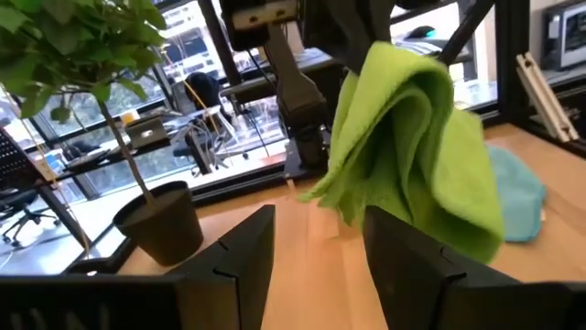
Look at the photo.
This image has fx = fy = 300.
The point at (x=218, y=163) sits 2.7 m from the camera.
The point at (x=115, y=190) appears at a camera distance of 3.5 m.
In this image, the depth of the point at (x=541, y=93) is roughly 0.4 m.
A string stretched from the point at (x=115, y=190) to the point at (x=97, y=154) would measure 1.8 m.
